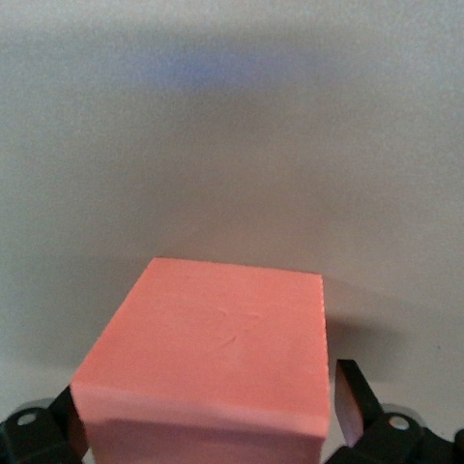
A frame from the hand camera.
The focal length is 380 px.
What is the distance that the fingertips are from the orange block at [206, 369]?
approximately 7.6 cm

